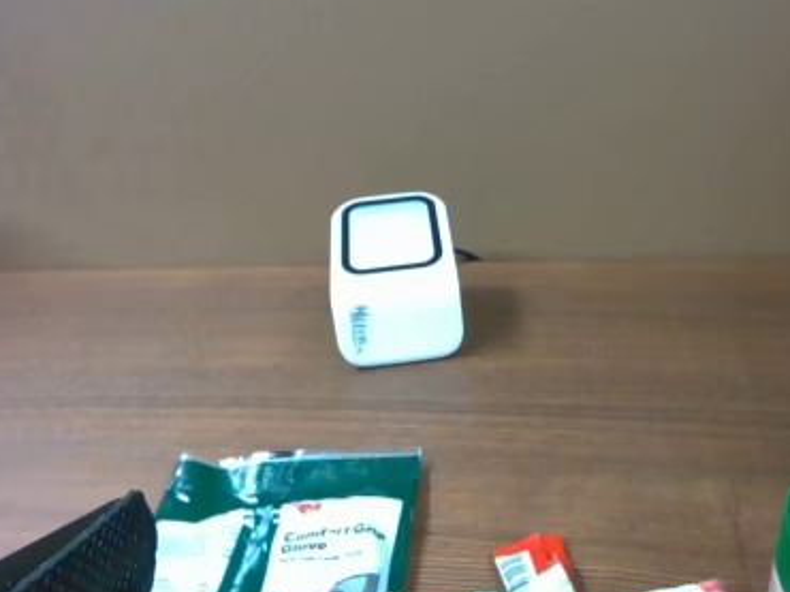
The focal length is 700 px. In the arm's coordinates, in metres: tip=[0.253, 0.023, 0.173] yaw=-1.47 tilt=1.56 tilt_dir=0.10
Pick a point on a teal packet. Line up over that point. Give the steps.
Teal packet: pixel (285, 524)
Spot straight below the gripper: below the picture
Error right in the picture ≈ -0.117 m
Error up in the picture ≈ 0.192 m
Picture right, in the arm's axes = (cos(yaw), sin(yaw)) = (cos(-1.47), sin(-1.47)) = (0.101, -0.995)
Picture up, in the arm's axes = (-sin(yaw), cos(yaw)) = (0.995, 0.101)
Move = error right × picture right + error up × picture up = -0.117 × (0.101, -0.995) + 0.192 × (0.995, 0.101) = (0.179, 0.136) m
New position = tip + move = (0.253, 0.023) + (0.179, 0.136) = (0.432, 0.159) m
Distance to move = √(0.179² + 0.136²) = 0.225 m
Lined up before the move (within 0.02 m)? 0.225 ≥ 0.02, so no
